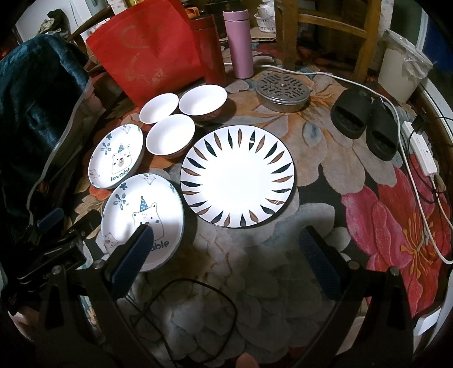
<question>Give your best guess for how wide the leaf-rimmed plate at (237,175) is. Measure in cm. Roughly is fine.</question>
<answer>20 cm</answer>
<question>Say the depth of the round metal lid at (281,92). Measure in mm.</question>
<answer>364 mm</answer>
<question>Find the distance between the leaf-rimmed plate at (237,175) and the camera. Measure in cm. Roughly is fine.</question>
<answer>33 cm</answer>
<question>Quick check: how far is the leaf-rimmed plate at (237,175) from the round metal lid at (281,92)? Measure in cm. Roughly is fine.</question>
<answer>24 cm</answer>
